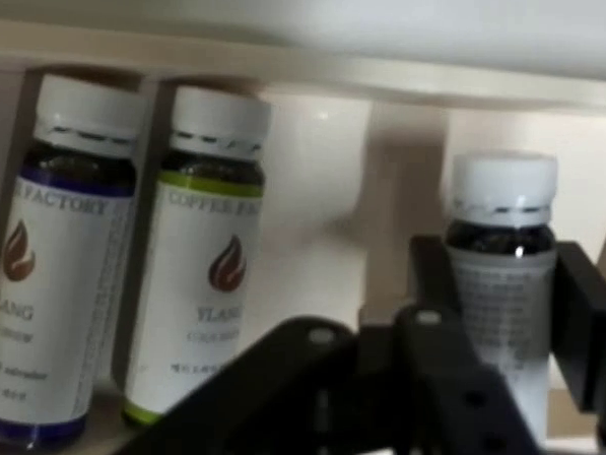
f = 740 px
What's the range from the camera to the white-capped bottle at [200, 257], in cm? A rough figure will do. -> Its depth is about 16 centimeters.
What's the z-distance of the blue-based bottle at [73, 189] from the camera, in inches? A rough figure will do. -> About 6 inches from the camera.
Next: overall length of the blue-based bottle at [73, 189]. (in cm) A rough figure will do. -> It measures roughly 8 centimeters.
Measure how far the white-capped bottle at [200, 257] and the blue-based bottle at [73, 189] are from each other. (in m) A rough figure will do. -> I'd say 0.03 meters.
